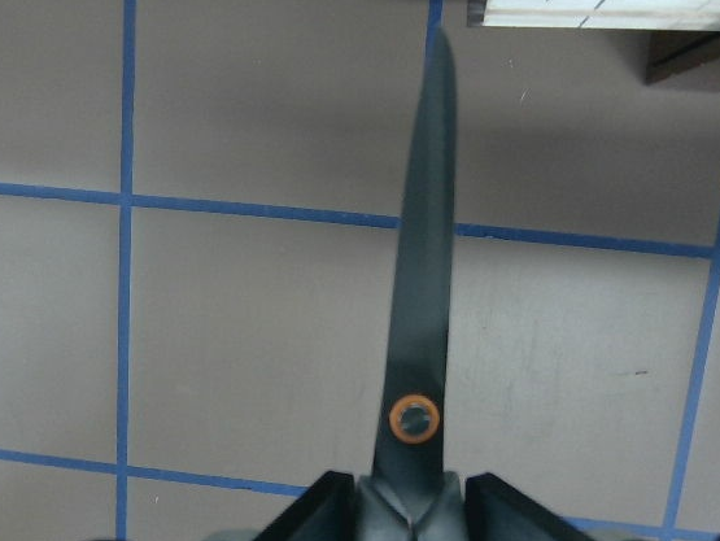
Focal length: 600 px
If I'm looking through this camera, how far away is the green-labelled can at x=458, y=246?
I can't answer that: there isn't a green-labelled can in the photo.
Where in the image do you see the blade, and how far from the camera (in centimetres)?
x=427, y=262, 14.8 centimetres
